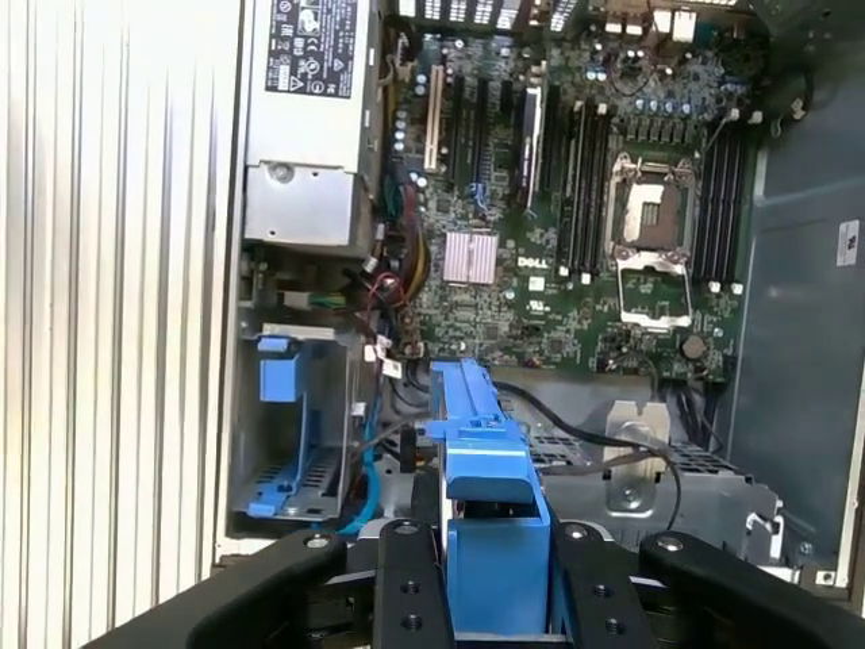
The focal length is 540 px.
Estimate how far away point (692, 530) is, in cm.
40.9
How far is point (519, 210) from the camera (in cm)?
47.4
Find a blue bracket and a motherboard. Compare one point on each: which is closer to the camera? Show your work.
Blue bracket: at (500, 553), depth ≈ 11.2 cm
Motherboard: at (581, 165), depth ≈ 46.7 cm
Compare the depths: 11.2 < 46.7
Closer: blue bracket
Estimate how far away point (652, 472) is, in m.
0.405
